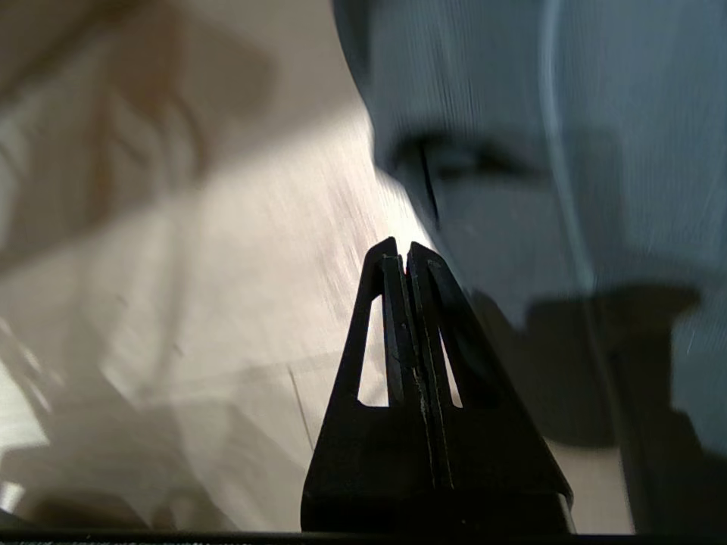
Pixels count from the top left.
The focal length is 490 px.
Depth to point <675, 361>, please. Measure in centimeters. 17.3cm, roughly.
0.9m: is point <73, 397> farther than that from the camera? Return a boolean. False
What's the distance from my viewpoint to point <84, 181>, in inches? Maybe 13.6in.
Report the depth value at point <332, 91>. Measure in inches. Depth: 9.4in.
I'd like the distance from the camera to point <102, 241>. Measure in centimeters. Somewhere near 34.5cm.
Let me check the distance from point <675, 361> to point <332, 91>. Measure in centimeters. It's about 18.7cm.
